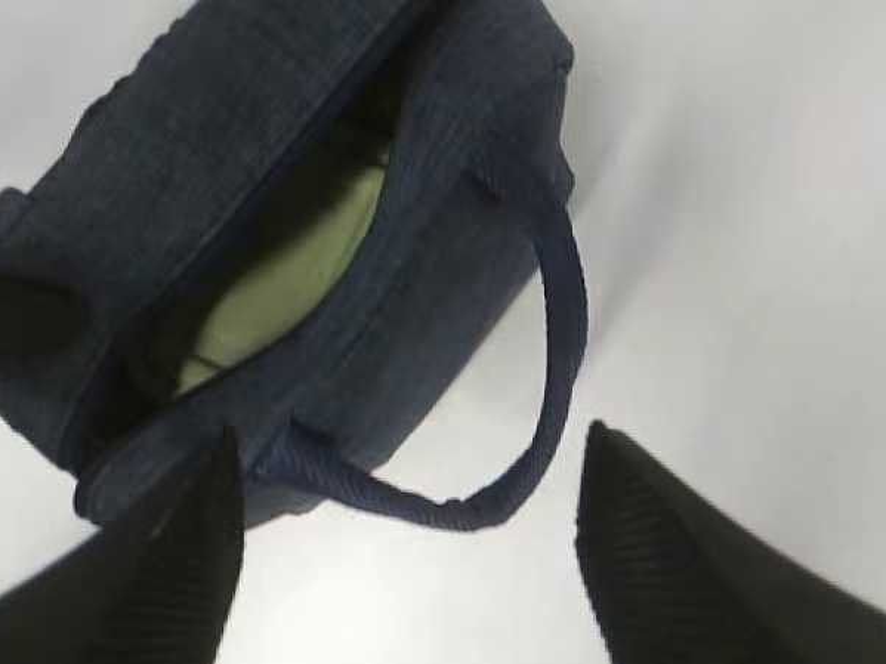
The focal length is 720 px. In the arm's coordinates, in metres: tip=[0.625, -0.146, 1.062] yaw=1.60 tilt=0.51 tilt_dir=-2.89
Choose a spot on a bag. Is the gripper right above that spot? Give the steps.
Bag: at (170, 173)
Going straight down, the gripper lands at: (461, 408)
Error right in the image ≈ -0.087 m
Error up in the image ≈ 0.084 m
Image right, in the arm's axes = (cos(yaw), sin(yaw)) = (cos(1.60), sin(1.60)) = (-0.029, 1.000)
Image up, in the arm's axes = (-sin(yaw), cos(yaw)) = (-1.000, -0.029)
Move = error right * image right + error up * image up = -0.087 * (-0.029, 1.000) + 0.084 * (-1.000, -0.029) = (-0.081, -0.089) m
Goal = tip + move = (0.625, -0.146) + (-0.081, -0.089) = (0.544, -0.235) m
Length of the move = sqrt((-0.081)^2 + (-0.089)^2) = 0.120 m
Lined up (within 0.02 m)? 0.120 >= 0.02, so no
